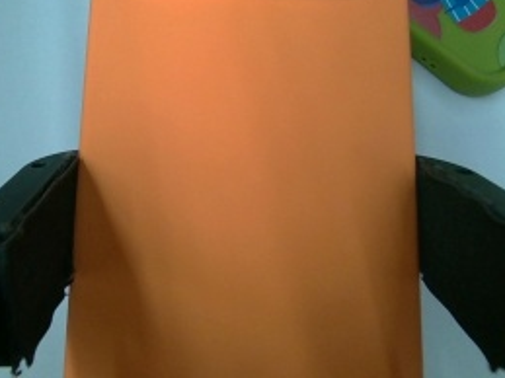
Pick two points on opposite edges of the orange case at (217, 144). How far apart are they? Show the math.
Real size ≈ 6.4 cm
Edges: (80, 144), (412, 144)
Size in the image = 412 - 80 = 332 px
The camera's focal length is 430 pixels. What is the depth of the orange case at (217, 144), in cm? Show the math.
Distance = focal length · real size / size in the image = 430 · 6.4 / 332 = 8.3 cm
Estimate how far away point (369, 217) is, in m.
0.079
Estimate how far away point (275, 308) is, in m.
0.077
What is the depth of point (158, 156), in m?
0.081
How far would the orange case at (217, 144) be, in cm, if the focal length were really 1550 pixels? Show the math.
Distance = focal length · real size / size in the image = 1550 · 6.4 / 332 = 29.9 cm
